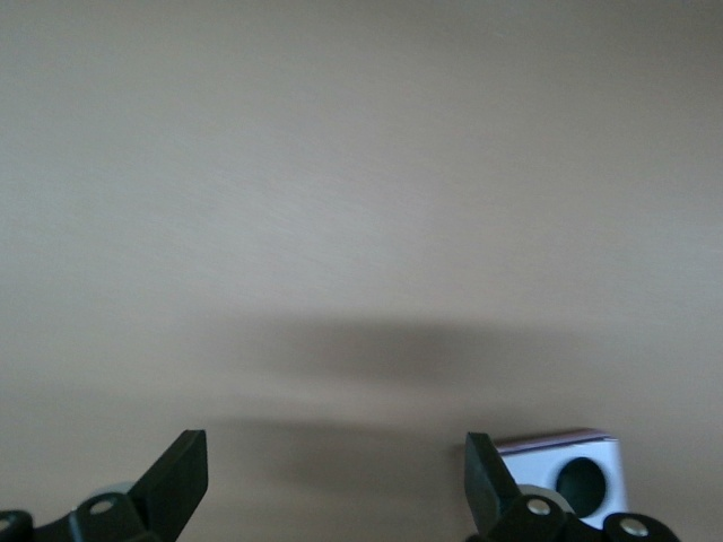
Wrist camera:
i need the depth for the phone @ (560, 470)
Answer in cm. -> 23.4 cm, roughly.
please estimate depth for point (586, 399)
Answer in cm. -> Somewhere near 24.5 cm.
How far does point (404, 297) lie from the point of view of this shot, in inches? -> Close to 9.5 in.
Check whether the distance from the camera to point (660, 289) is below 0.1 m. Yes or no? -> No.
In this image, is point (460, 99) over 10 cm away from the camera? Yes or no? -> Yes.
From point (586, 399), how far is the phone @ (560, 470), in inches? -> ~1.6 in
